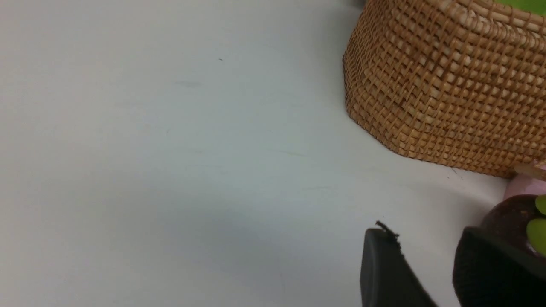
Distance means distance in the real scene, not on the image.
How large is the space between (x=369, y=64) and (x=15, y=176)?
0.837 feet

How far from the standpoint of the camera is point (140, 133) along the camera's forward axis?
261 mm

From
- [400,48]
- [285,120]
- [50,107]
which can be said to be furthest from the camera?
[285,120]

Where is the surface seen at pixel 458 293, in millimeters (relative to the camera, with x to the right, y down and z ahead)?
(55, 41, 117)

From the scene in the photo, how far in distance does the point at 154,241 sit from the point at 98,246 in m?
0.028

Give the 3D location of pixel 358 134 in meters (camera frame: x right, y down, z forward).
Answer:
(0.070, -0.020, 0.321)

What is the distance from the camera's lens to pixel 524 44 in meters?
0.246

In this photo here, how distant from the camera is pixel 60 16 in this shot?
0.330 meters

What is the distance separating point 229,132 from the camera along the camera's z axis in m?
0.284

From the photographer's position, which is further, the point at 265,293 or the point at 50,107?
the point at 50,107

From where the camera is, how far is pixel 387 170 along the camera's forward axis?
0.299 metres

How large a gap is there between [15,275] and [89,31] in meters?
0.221

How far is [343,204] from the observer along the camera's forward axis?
26.3 centimetres

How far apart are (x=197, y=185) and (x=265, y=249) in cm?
5.9

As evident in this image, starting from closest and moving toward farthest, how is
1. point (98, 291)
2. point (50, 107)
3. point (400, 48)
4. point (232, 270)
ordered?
point (98, 291), point (232, 270), point (50, 107), point (400, 48)

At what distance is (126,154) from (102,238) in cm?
6.2

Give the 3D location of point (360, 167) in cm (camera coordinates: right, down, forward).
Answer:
(6.5, 0.7, 29.4)

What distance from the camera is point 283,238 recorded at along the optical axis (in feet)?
0.761

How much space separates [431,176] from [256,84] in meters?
0.163

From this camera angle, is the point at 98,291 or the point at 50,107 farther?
the point at 50,107

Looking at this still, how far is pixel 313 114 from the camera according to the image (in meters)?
0.324

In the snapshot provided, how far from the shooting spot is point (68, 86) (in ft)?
0.901

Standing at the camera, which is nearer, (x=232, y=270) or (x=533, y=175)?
(x=232, y=270)
